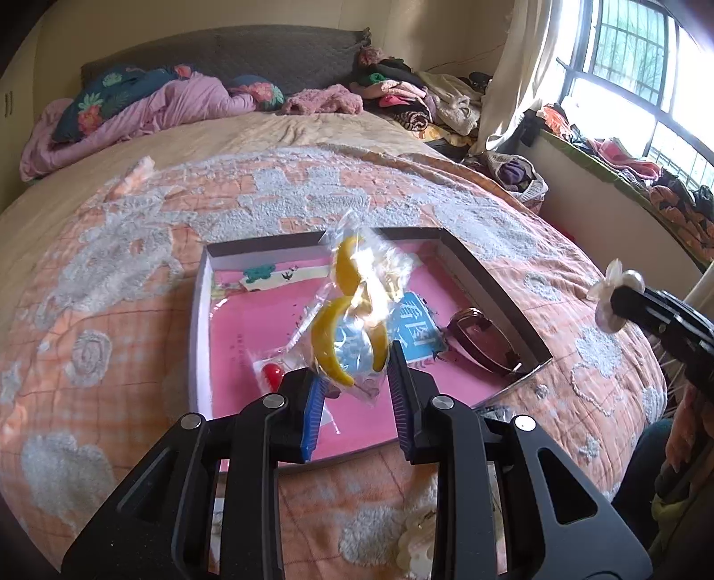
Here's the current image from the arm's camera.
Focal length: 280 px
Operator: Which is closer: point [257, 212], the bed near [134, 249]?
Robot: The bed near [134, 249]
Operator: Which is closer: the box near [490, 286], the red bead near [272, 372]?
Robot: The red bead
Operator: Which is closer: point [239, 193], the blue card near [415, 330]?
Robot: The blue card near [415, 330]
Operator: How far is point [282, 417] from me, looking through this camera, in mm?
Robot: 73 millimetres
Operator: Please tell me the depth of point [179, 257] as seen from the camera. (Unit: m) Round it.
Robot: 0.29 metres
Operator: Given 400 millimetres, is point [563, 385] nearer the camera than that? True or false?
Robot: True
